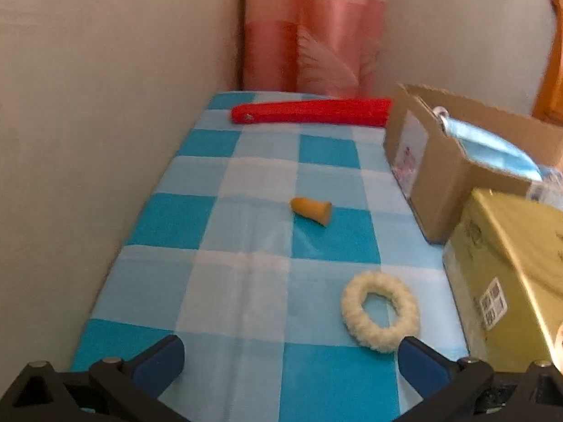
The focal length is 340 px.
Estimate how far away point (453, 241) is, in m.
0.183
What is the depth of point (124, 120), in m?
0.178
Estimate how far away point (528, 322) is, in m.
0.110
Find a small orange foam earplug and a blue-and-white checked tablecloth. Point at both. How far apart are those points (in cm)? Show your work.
Small orange foam earplug: pixel (312, 209), depth: about 21.6 cm
Blue-and-white checked tablecloth: pixel (214, 226), depth: about 21.2 cm
Difference across the image: about 6.3 cm
Depth difference = 21.6 - 21.2 = 0.4 cm
Distance = sqrt(difference across the image^2 + depth difference^2) = sqrt(6.3^2 + 0.4^2) = 6.3 cm
